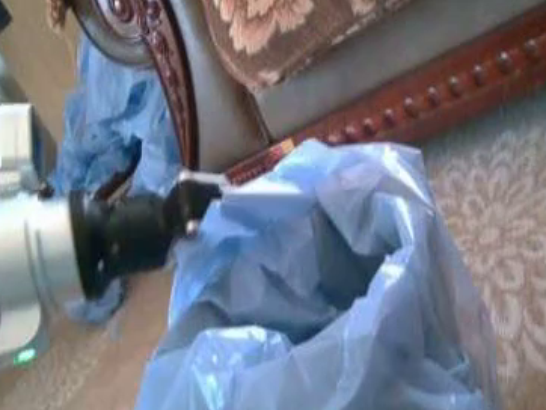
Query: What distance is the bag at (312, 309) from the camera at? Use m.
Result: Somewhere near 0.382 meters.
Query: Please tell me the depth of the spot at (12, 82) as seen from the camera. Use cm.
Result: It's 235.4 centimeters away.
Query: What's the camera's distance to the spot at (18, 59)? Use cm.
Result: I'd say 225.9 centimeters.
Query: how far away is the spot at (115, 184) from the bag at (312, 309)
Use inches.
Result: About 51.6 inches apart.
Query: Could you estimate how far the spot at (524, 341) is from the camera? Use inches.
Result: It's about 20.3 inches away.
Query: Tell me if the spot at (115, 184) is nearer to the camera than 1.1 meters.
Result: no
